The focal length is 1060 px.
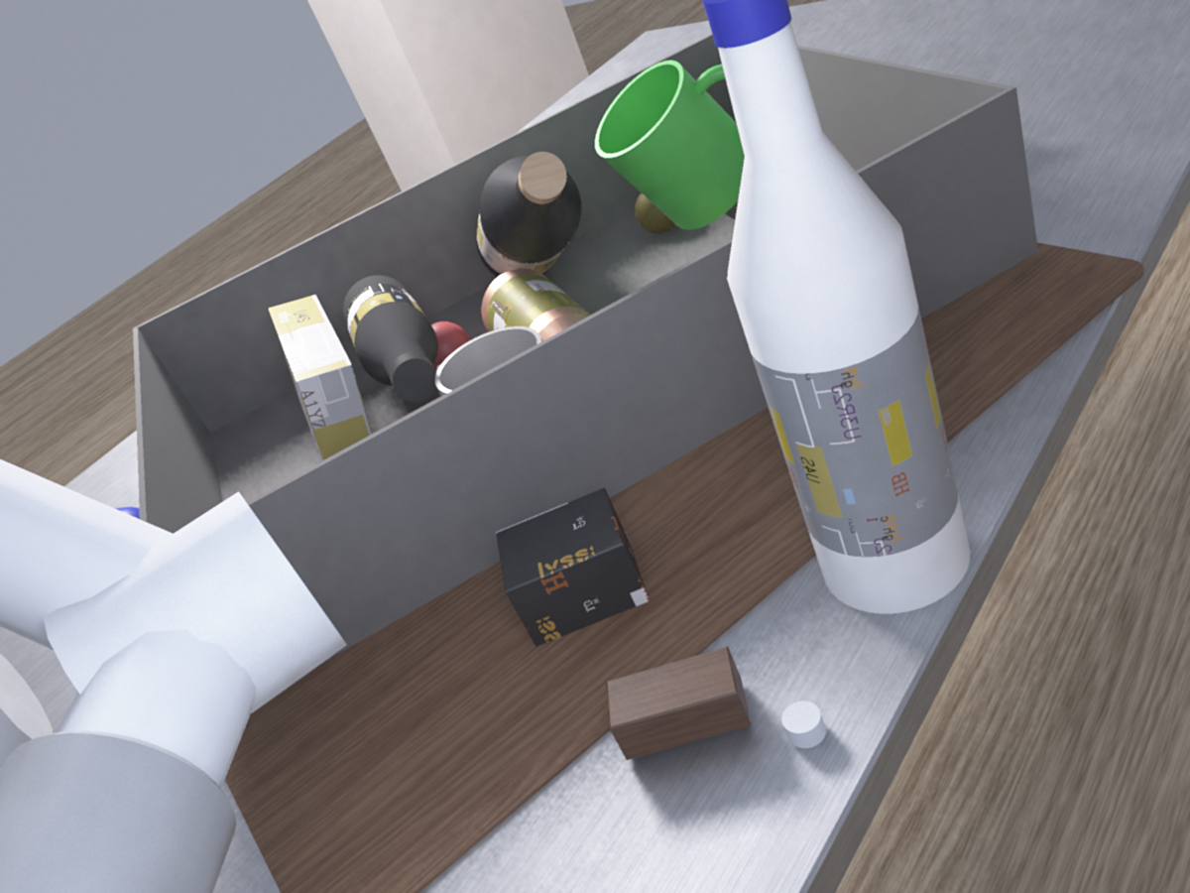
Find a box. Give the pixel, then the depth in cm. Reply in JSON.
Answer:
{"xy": [321, 376], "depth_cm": 74.8}

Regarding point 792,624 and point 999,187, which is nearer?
point 792,624

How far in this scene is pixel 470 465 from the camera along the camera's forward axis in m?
0.635

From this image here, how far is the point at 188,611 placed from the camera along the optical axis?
1.204 feet

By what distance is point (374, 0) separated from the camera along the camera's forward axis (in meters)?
2.483

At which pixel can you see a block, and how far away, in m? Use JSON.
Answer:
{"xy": [676, 703], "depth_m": 0.494}

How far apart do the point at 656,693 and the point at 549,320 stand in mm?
334

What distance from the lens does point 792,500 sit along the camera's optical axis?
2.030 ft

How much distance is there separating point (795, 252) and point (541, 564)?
0.780ft

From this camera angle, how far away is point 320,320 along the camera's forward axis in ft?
2.743

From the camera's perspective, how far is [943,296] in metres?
0.718

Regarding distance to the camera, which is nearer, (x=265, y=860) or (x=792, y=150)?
(x=792, y=150)

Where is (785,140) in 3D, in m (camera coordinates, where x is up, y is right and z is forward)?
(0.119, 0.074, 0.411)

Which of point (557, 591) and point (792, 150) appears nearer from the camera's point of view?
point (792, 150)

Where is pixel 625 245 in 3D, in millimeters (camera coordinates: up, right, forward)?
(186, 28, 977)

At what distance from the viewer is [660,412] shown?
26.41 inches

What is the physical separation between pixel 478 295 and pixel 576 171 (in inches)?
5.90

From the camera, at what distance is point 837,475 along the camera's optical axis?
1.581 ft

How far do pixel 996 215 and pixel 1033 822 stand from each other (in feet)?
3.276
